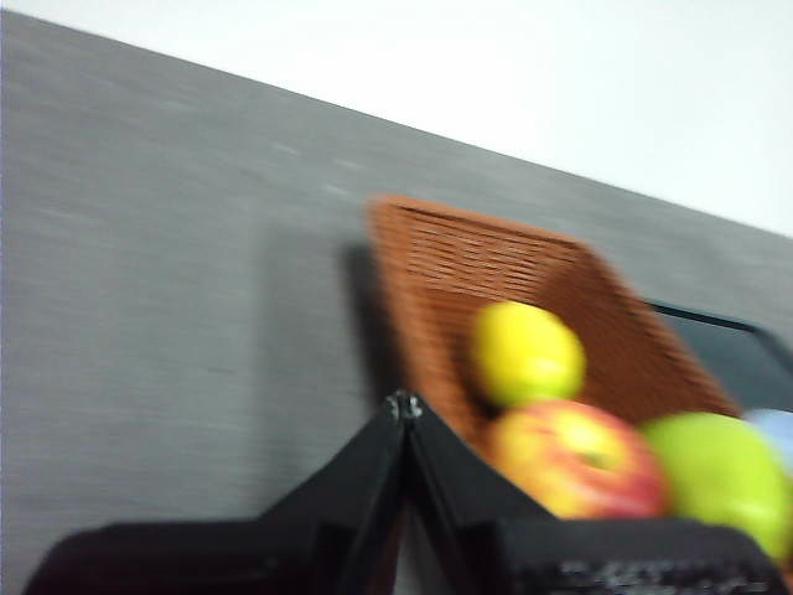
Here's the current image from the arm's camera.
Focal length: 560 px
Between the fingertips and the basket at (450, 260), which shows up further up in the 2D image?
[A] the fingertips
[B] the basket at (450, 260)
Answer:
B
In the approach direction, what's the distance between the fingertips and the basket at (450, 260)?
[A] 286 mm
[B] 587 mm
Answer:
A
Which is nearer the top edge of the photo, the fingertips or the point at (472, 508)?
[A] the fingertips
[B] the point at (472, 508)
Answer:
A
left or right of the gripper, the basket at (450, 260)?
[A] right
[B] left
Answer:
A
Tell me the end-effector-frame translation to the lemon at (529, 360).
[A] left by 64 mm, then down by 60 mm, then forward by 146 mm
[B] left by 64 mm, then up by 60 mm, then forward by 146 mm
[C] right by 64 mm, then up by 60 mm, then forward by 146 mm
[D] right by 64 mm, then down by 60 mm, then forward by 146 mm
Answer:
D
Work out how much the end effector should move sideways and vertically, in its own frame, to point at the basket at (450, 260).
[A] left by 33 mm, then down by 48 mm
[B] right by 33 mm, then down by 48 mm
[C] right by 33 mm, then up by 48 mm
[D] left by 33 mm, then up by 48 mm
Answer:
B
